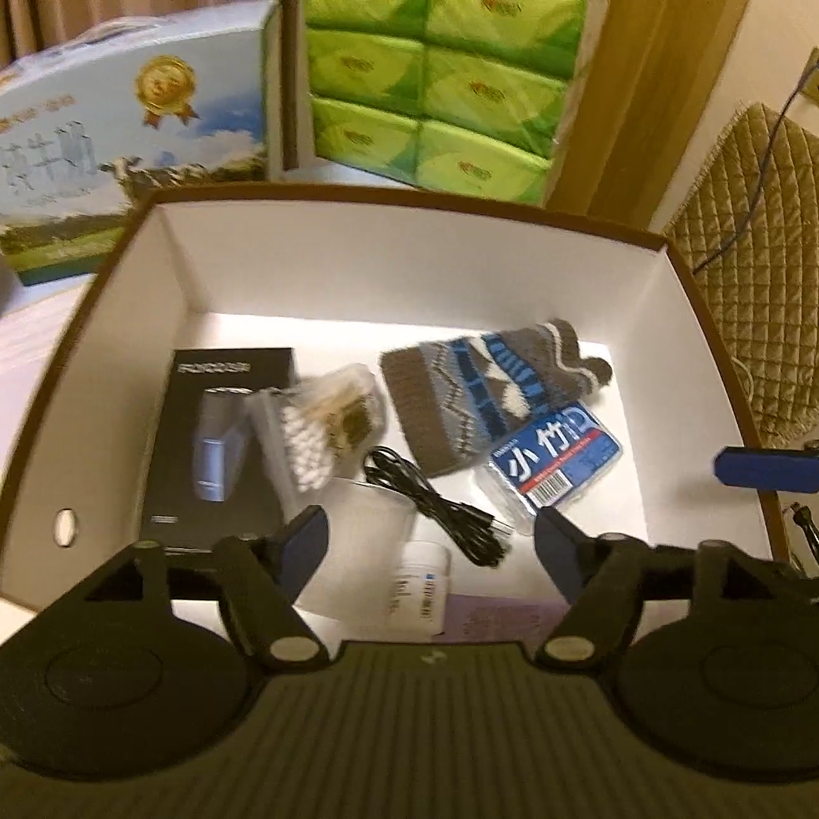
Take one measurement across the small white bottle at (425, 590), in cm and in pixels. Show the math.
True span ≈ 2.8 cm
Endpoints: (392, 587), (447, 593)
Apparent span = √((447 - 392)² + (593 - 587)²) = 55 px
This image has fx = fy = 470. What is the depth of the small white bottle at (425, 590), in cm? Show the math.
Depth = focal length × true span / apparent span = 470 × 2.8 / 55 = 23.9 cm
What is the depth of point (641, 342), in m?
0.313
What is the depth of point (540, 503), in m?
0.253
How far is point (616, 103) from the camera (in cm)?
54.1
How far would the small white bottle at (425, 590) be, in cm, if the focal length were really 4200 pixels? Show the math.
Depth = focal length × true span / apparent span = 4200 × 2.8 / 55 = 213.8 cm
